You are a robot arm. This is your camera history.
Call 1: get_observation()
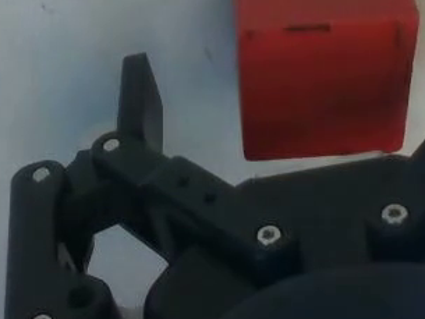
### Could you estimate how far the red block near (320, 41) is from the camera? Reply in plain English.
In this image, the depth of the red block near (320, 41) is roughly 22.8 centimeters.

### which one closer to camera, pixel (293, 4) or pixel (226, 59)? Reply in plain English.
Of pixel (293, 4) and pixel (226, 59), nearest the camera position is pixel (293, 4).

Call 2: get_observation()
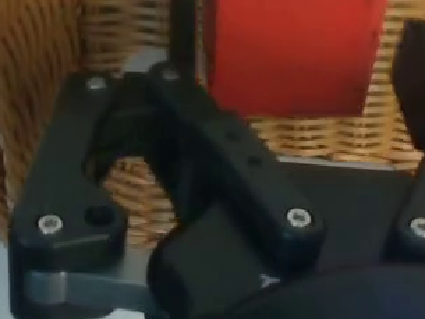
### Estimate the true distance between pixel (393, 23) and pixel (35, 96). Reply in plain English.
Between pixel (393, 23) and pixel (35, 96), the distance is 13.2 centimeters.

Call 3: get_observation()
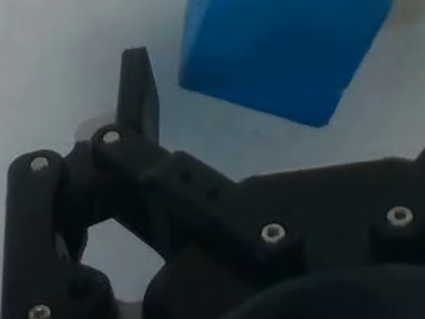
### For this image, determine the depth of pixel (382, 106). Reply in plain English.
The depth at pixel (382, 106) is 32.0 centimeters.

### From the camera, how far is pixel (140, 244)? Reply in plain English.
Along the camera's viewing axis, pixel (140, 244) is 37.7 centimeters out.

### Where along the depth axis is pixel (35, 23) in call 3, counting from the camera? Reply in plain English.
Relative to the camera, pixel (35, 23) in call 3 sits at a depth of 30.3 centimeters.

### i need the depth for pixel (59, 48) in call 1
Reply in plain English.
Pixel (59, 48) in call 1 is at a depth of 29.2 centimeters.

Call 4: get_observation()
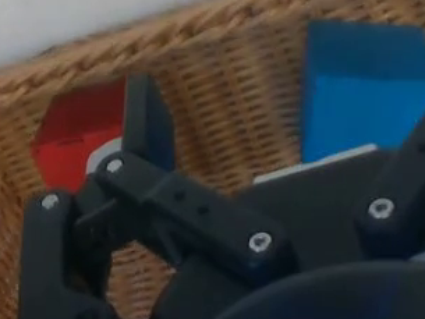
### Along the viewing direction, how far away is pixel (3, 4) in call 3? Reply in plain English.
The depth of pixel (3, 4) in call 3 is 29.8 centimeters.

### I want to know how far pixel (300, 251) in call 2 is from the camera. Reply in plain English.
The distance from the camera to pixel (300, 251) in call 2 is 13.6 centimeters.

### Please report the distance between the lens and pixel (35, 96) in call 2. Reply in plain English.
Pixel (35, 96) in call 2 appears at a camera distance of 29.4 centimeters.

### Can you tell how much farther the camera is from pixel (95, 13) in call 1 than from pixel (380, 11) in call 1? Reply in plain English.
The range offset of pixel (95, 13) in call 1 beyond pixel (380, 11) in call 1 is 5.6 centimeters.

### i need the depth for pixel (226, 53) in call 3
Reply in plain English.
From the lens, pixel (226, 53) in call 3 is about 24.5 centimeters away.

